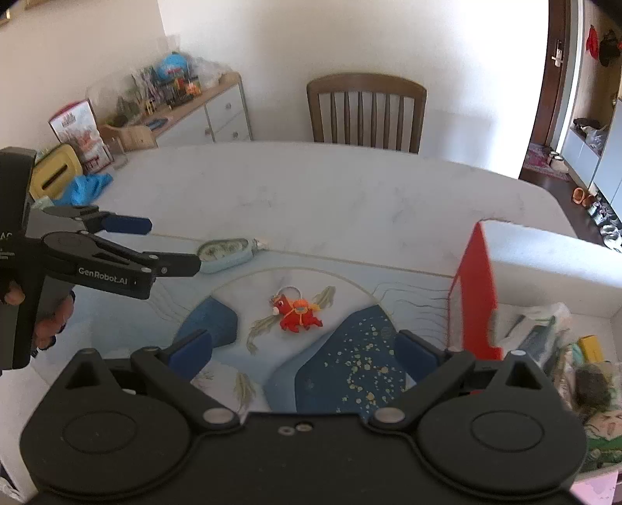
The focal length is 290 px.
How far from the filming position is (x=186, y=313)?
31.5 centimetres

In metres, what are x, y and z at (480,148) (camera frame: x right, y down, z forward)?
(0.755, -0.507, 1.008)

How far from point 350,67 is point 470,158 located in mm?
642

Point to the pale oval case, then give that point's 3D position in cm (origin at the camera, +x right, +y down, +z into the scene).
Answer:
[227, 252], at (-9.7, -1.7, 35.3)

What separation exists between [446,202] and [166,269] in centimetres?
39.2

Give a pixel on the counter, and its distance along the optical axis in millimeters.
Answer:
(330,194), 434 millimeters

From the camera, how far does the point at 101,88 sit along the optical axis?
65.0 cm

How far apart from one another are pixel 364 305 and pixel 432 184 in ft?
0.875

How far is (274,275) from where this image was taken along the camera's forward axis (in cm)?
34.1

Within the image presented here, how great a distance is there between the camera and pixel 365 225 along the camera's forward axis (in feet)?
1.252

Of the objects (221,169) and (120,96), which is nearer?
(221,169)

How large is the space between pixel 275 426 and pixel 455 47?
1.218 m

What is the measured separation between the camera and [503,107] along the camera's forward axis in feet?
2.732

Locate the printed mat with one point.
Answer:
(342, 373)

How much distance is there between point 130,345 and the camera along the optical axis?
0.289 m

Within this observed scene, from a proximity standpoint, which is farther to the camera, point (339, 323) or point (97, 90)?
point (97, 90)

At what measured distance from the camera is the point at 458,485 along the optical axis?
0.034 m

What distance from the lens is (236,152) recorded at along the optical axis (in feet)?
1.859

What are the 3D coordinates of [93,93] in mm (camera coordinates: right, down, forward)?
(-692, -564, 623)

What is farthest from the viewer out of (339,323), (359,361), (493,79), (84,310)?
(493,79)
